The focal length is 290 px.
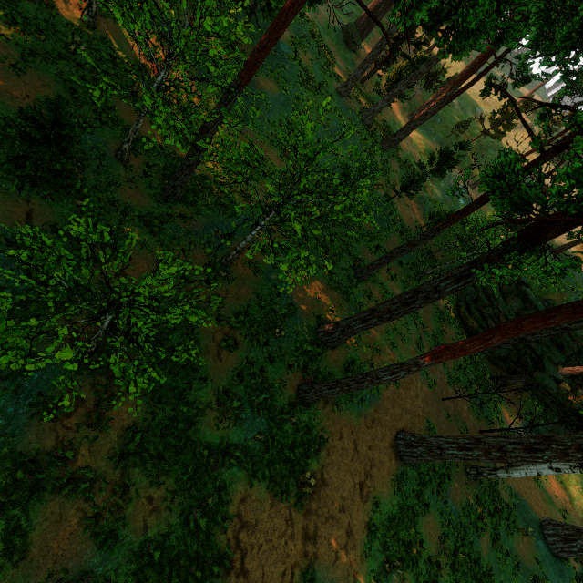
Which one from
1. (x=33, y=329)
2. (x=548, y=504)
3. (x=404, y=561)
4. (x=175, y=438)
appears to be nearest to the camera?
(x=33, y=329)

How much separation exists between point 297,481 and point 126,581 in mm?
5840

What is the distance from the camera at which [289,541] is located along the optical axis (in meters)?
10.3

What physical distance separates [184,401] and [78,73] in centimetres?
1493

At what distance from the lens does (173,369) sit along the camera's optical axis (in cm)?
1024

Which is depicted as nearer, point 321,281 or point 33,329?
point 33,329

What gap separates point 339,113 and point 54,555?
30527 millimetres

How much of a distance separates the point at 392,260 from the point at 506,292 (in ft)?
57.7

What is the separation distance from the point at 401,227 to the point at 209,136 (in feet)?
63.9

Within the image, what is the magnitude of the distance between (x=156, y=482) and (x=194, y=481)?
3.73 ft

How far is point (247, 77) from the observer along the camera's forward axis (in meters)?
10.3

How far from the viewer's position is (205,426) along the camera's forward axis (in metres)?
10.0

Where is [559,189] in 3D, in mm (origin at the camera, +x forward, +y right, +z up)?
(6465, 5950, 2273)

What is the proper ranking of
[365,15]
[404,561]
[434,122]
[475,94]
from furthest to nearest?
1. [475,94]
2. [434,122]
3. [365,15]
4. [404,561]

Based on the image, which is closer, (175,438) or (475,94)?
(175,438)

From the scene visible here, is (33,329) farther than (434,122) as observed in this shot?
No

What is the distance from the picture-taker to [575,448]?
10.1 m

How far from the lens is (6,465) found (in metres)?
6.93

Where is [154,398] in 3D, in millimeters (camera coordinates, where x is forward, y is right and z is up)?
(9422, -4431, -3460)

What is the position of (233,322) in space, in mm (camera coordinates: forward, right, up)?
(12461, -2473, -1343)

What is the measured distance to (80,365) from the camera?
8586mm

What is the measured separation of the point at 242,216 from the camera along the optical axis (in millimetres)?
16500

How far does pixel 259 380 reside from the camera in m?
11.9
